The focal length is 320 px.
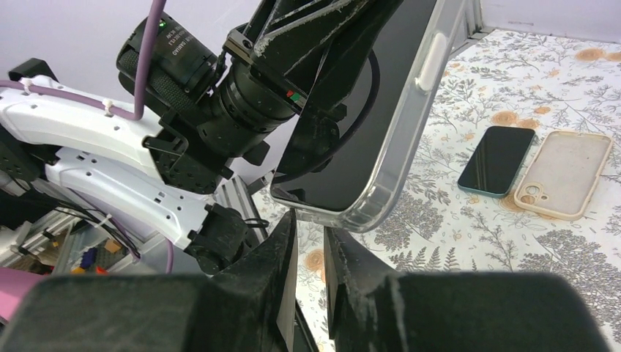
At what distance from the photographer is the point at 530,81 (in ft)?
1.899

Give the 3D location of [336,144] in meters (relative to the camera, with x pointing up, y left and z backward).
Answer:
(0.012, -0.008, -0.106)

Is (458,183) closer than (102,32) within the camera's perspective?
Yes

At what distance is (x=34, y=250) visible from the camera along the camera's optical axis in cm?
105.2

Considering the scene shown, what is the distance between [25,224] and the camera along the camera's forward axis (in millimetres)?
1108

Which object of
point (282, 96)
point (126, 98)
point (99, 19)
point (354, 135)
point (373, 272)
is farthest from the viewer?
point (126, 98)

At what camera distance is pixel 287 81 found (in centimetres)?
17.2

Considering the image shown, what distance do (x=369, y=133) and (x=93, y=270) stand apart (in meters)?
0.894

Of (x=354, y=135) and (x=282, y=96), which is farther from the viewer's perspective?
(x=282, y=96)

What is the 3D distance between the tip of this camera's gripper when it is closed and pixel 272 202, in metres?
0.521

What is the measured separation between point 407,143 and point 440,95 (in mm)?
654

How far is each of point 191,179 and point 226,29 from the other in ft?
1.476

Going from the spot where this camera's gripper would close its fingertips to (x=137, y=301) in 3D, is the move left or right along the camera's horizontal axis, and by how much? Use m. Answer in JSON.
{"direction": "left", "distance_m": 0.017}

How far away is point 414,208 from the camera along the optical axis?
498 mm

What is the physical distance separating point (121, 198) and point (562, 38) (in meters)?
0.832

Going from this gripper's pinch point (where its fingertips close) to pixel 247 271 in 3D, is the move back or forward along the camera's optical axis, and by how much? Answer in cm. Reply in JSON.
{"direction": "back", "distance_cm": 7.0}

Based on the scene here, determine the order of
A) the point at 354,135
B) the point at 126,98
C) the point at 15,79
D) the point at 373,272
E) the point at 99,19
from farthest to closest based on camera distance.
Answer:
the point at 126,98 > the point at 99,19 > the point at 15,79 > the point at 354,135 > the point at 373,272

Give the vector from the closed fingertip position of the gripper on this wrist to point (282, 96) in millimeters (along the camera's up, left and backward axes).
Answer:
(67, 18, -37)

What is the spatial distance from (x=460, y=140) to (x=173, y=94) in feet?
1.590

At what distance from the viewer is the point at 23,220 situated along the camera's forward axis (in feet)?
3.683

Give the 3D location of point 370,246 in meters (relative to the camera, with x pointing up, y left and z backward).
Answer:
(-0.102, -0.087, -0.484)

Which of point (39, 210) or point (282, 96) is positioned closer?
point (282, 96)

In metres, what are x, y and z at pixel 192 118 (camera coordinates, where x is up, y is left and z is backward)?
(0.048, 0.095, -0.250)

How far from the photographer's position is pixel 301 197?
111 mm

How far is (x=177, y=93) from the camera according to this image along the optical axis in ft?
0.761

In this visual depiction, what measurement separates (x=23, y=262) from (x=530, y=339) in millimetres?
1453

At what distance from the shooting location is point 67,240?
38.45 inches
